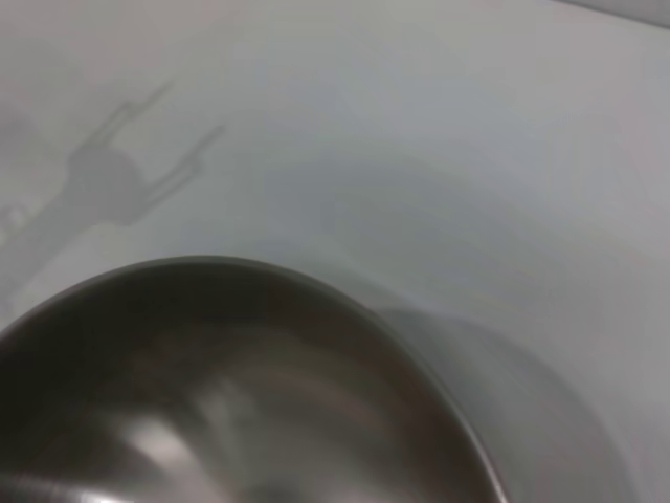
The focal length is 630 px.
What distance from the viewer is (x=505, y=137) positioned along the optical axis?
0.343m

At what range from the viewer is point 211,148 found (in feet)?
1.312

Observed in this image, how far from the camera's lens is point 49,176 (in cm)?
43.1

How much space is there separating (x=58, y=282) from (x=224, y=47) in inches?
7.58

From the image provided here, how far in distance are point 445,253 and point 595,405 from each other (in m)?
0.099

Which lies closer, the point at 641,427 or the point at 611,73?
the point at 641,427

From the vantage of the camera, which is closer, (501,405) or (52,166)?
(501,405)

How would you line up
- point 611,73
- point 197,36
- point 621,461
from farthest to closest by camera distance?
point 197,36 > point 611,73 > point 621,461

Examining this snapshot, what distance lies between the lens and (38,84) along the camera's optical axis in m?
0.485

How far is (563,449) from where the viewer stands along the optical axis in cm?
26.2

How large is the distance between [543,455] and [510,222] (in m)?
0.113

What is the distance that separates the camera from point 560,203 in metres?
0.316

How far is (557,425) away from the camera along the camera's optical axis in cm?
26.6

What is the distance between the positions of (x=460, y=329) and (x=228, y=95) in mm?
225

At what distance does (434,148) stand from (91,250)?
21.4 cm

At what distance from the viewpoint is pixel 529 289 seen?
29.9 cm

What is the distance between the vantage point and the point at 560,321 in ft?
0.944

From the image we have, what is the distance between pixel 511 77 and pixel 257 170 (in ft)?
0.512

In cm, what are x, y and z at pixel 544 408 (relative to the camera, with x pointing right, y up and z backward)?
(8.6, -6.6, -27.0)

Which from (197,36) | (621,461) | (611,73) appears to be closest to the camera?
(621,461)

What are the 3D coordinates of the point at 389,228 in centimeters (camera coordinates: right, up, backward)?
(2.5, 1.3, -33.5)

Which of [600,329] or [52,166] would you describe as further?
[52,166]

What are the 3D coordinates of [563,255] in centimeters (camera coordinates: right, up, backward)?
(10.5, -0.1, -30.3)
